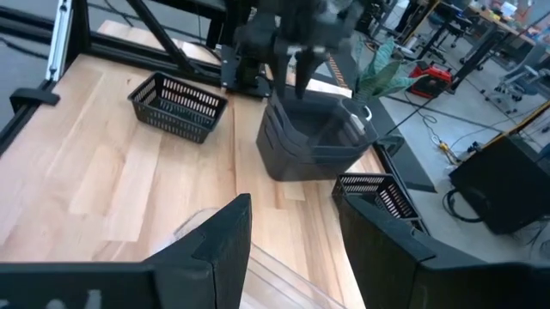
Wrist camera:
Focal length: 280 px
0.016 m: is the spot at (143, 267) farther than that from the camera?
Yes
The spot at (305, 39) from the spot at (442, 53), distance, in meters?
5.412 m
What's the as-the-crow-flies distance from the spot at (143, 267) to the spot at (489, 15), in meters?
5.337 m
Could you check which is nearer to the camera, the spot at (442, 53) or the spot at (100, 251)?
The spot at (100, 251)
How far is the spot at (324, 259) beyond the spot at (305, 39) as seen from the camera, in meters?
0.068 m
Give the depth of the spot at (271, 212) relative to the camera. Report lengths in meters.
0.491 m
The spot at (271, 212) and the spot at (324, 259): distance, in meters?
0.118 m
